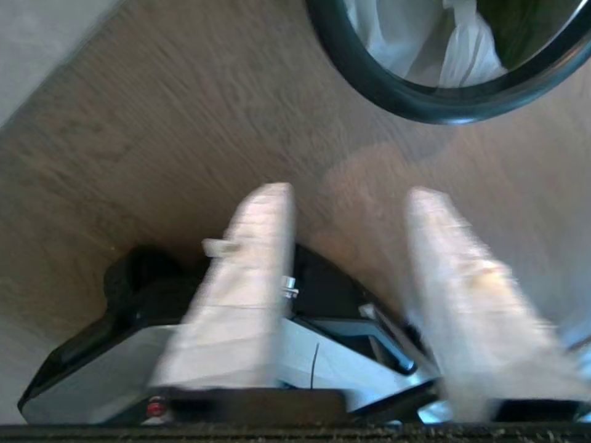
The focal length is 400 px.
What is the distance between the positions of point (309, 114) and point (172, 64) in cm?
20.0

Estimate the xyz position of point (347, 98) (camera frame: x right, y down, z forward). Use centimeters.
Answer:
(7.7, -18.3, 59.0)

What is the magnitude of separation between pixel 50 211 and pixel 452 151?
0.658m

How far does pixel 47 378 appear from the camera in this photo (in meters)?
0.540

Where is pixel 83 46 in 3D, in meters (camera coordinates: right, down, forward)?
(-0.272, -0.225, 0.524)

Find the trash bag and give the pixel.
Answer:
(456, 43)

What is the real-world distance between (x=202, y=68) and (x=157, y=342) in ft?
1.191

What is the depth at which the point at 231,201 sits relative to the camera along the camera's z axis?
66.9 cm

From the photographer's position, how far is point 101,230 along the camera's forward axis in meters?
0.677

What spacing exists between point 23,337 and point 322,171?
668 mm

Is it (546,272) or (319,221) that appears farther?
(546,272)

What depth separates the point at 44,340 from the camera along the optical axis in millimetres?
809

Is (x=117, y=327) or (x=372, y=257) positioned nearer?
(x=117, y=327)

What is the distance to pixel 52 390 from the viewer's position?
20.30 inches

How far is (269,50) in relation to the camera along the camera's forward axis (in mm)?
544

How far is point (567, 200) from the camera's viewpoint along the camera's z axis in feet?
2.414

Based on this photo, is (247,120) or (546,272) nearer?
(247,120)

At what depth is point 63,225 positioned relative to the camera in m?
0.665
